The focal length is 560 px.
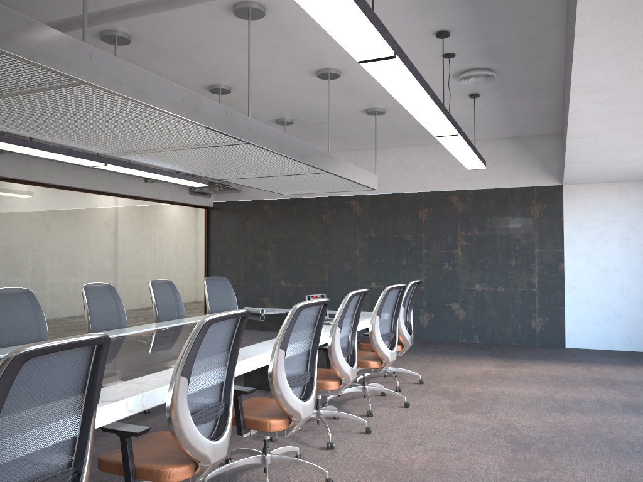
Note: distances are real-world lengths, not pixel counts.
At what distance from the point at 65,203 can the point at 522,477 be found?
276 inches

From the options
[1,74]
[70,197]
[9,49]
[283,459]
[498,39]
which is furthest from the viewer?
[70,197]

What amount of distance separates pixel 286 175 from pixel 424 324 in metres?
4.66

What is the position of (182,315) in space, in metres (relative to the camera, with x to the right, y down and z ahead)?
(-1.61, 0.87, 6.46)

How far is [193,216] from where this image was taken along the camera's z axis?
1085 cm

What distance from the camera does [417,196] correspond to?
379 inches

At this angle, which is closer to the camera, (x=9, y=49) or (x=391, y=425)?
(x=9, y=49)

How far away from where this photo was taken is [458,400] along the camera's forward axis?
5471 mm

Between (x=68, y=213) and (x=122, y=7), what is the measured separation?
16.1 feet

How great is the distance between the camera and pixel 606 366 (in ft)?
23.4

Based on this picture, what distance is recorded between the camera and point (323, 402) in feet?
17.8

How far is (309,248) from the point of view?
1040 cm

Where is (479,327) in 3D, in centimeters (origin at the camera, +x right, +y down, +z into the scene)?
(260, 142, 917)

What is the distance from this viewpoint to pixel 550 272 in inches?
345

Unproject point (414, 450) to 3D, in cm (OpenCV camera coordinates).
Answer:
(68, 153, 406)

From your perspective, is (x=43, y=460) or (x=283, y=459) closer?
(x=43, y=460)

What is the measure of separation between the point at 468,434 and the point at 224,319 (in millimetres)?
2748

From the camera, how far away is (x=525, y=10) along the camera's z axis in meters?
4.39

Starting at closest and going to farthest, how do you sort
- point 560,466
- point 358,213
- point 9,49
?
point 9,49 < point 560,466 < point 358,213

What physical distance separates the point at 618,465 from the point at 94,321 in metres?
4.47

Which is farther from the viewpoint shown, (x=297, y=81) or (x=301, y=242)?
(x=301, y=242)

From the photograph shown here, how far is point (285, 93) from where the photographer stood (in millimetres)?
6592

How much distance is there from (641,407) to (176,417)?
4.61 meters
